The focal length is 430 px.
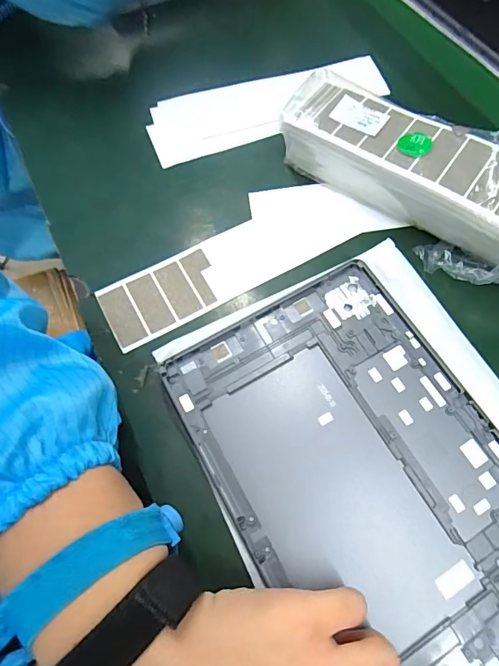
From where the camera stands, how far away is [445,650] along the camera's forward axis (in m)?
0.212

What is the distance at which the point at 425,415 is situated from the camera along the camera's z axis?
26.7cm

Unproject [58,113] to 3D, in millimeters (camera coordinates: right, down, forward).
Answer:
(-179, -210, 453)

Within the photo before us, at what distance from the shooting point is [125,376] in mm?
313

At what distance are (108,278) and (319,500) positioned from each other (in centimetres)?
22.9

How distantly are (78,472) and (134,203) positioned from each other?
0.823 feet

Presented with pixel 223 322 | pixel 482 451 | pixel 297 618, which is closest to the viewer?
pixel 297 618

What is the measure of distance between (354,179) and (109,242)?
205 mm

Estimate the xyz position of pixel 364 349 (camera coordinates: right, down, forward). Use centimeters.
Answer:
(8.1, 1.2, 29.1)

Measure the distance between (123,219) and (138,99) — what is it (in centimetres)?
14.1

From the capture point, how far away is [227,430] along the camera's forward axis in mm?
282

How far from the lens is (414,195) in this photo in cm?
29.9

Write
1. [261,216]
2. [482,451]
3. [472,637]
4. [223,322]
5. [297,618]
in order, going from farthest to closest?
[261,216], [223,322], [482,451], [472,637], [297,618]

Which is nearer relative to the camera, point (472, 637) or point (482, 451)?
point (472, 637)

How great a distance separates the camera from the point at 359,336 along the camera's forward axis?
295 mm

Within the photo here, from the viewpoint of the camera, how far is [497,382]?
10.58 inches

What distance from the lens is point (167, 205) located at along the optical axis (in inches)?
15.16

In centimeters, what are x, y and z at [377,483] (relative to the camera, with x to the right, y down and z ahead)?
(8.0, 9.3, 25.6)

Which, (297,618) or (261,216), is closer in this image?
(297,618)

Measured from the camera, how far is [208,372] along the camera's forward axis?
0.302 meters

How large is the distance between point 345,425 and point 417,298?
0.364ft

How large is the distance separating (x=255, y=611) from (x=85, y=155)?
396 mm

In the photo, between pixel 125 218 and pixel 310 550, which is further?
pixel 125 218
